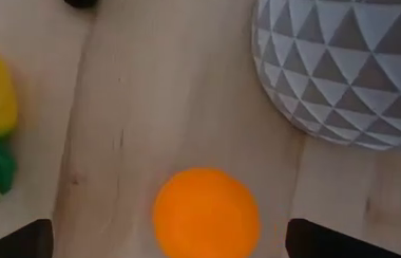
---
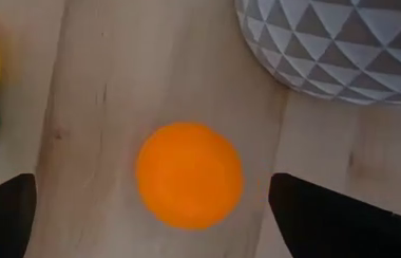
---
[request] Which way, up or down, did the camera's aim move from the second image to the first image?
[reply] up
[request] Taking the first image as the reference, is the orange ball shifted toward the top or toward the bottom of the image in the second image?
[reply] toward the top
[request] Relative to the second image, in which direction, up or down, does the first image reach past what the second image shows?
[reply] up
